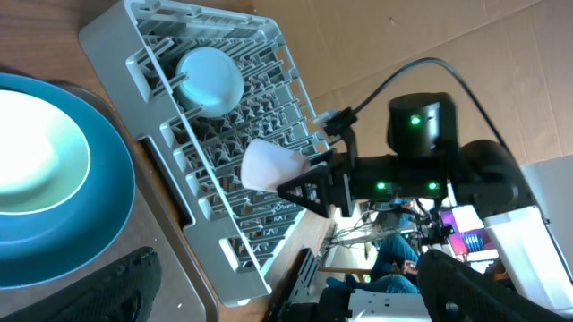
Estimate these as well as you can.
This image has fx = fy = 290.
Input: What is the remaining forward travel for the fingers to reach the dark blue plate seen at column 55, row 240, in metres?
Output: ~0.168 metres.
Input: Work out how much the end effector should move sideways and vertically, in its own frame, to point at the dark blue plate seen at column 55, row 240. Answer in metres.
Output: Left by 0.250 metres, down by 0.139 metres.
